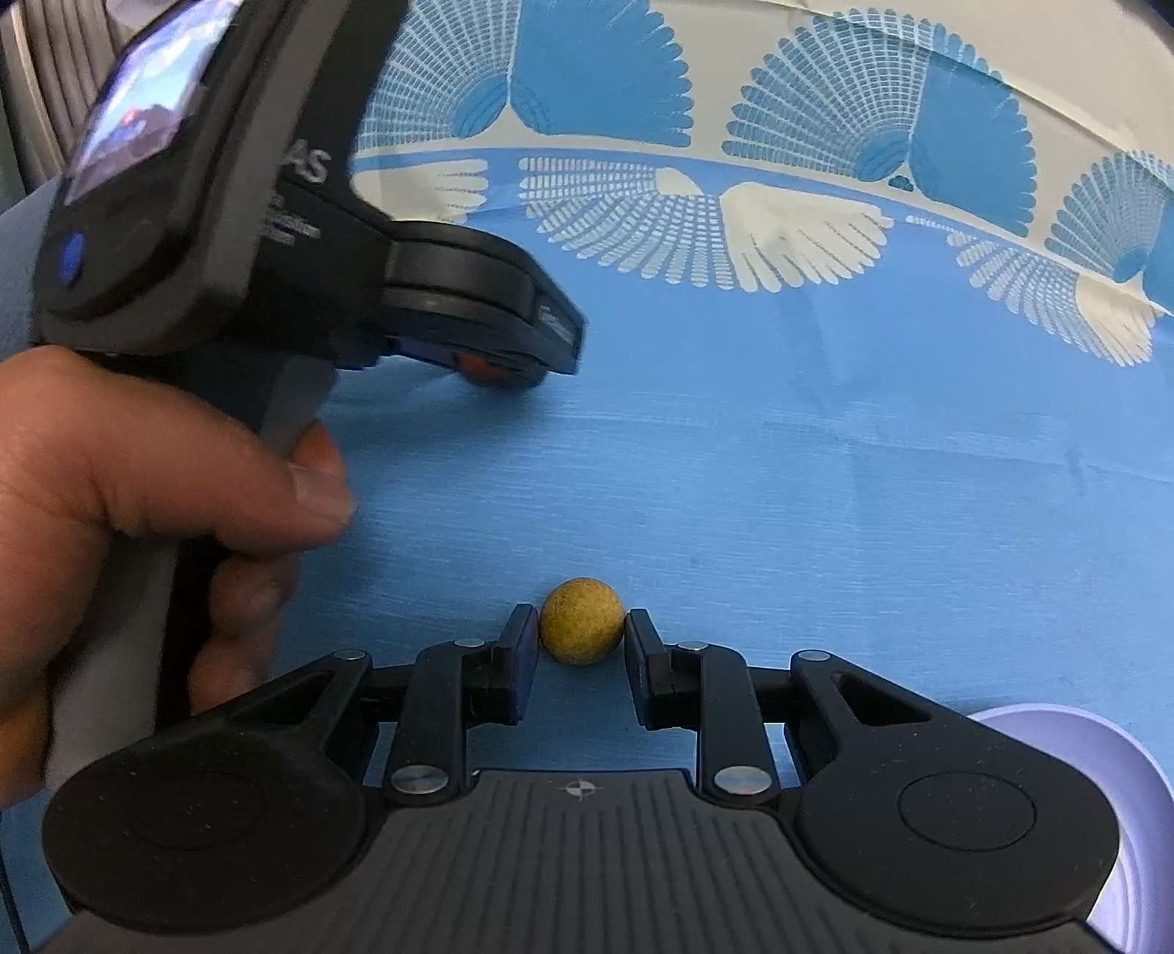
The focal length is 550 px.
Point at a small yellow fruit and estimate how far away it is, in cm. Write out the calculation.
Location: (580, 621)
Edge pixels: (582, 578), (582, 665)
Span in pixels = 665 - 578 = 87 px
Real span ≈ 2.4 cm
Depth = focal length × real span / span in pixels = 550 × 2.4 / 87 = 15.2 cm
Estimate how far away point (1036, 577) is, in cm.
16.8
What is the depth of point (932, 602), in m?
0.171
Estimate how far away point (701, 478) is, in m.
0.214
